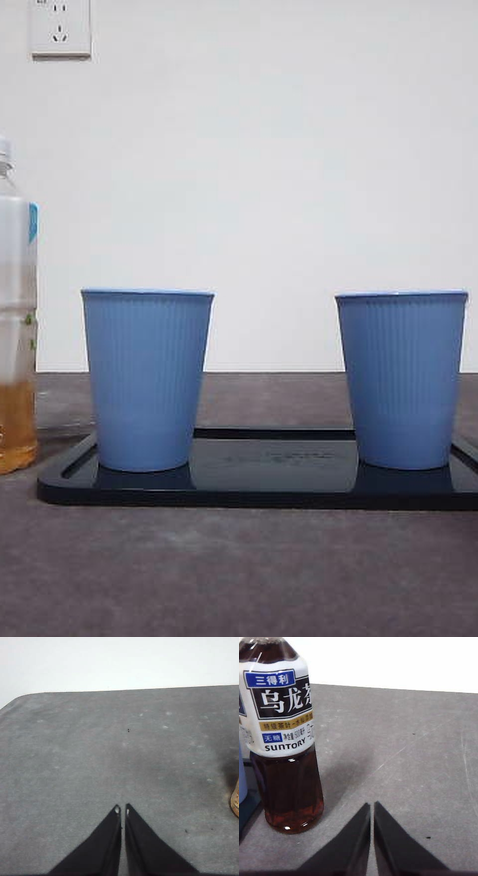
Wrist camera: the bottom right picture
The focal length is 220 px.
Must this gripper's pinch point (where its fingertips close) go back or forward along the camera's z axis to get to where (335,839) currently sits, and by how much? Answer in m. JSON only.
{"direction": "back", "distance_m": 0.039}

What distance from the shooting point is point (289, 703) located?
173 mm

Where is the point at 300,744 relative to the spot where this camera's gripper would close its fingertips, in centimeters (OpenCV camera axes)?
(-5.7, -4.0, 7.2)

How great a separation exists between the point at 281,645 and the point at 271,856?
0.191 m

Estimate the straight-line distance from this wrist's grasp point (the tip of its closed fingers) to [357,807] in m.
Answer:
0.161

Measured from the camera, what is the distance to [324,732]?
44.1 cm

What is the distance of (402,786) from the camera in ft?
1.028

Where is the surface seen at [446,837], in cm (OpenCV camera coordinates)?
(9.7, 9.0, 24.4)

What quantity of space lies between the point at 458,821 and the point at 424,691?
19.74 inches

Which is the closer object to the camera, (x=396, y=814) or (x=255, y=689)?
(x=255, y=689)

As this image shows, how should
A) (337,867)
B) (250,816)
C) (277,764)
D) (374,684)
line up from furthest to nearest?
(374,684), (250,816), (277,764), (337,867)

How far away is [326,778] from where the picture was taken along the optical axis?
0.326 m

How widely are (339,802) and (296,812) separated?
6.7 cm

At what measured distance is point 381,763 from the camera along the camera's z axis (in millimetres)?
359

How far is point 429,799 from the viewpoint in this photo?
29.3 cm

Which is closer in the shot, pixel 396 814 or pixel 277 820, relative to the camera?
pixel 277 820

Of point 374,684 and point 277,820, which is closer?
point 277,820

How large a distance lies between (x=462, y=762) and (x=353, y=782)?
187mm

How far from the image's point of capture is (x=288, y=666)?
0.538 ft

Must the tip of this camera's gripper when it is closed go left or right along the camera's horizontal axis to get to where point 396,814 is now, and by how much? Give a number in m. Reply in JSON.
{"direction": "right", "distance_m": 0.038}

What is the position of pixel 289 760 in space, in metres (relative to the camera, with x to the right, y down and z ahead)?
(-0.059, 0.003, 0.196)

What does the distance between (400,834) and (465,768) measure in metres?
0.307

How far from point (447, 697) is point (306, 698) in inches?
21.72

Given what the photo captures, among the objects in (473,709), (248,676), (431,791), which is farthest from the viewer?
(473,709)

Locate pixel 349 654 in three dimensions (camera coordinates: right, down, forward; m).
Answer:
(-0.024, -0.290, 0.643)

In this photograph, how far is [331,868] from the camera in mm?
67

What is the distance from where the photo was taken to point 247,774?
326 millimetres
